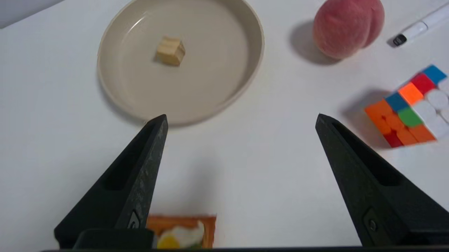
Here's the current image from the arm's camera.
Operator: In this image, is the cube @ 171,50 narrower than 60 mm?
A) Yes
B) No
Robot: A)
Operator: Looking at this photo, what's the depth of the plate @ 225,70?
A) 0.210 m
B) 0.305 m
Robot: B)
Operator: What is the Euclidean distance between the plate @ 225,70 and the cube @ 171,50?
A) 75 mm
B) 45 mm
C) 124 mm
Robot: A)
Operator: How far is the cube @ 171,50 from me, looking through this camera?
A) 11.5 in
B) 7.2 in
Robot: A)
